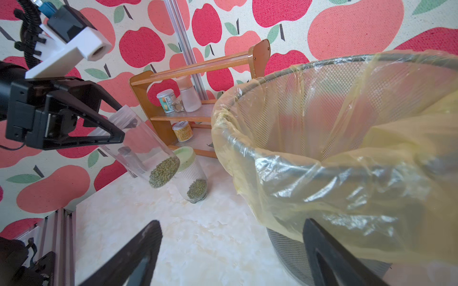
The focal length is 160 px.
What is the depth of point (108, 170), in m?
0.688
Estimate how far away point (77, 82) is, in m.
0.202
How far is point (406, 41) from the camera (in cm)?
34.2
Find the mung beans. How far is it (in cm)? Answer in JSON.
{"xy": [164, 171], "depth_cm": 25.4}
